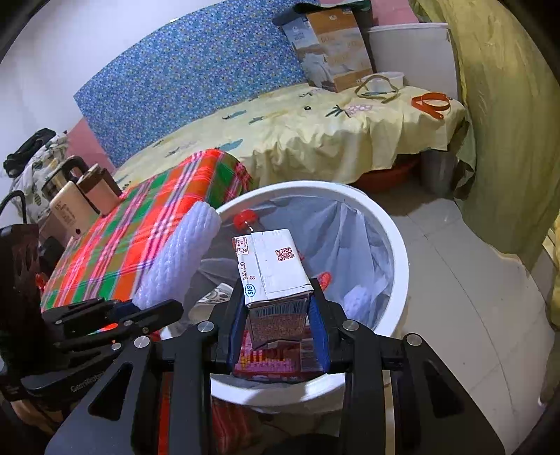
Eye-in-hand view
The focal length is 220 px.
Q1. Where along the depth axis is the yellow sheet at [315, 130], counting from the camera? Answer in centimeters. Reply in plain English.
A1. From the viewpoint of this photo, the yellow sheet at [315, 130] is 58.2 centimeters away.

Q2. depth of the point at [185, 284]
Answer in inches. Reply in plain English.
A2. The distance from the camera to the point at [185, 284] is 6.3 inches.

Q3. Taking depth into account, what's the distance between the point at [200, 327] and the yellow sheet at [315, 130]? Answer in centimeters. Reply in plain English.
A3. Between the point at [200, 327] and the yellow sheet at [315, 130], the distance is 62.9 centimeters.

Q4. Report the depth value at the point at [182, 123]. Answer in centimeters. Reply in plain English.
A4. In this image, the depth of the point at [182, 123] is roughly 131.2 centimeters.

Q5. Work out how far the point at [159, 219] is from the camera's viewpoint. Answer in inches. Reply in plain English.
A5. The z-distance from the camera to the point at [159, 219] is 12.7 inches.

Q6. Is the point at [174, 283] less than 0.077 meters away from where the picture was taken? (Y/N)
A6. N

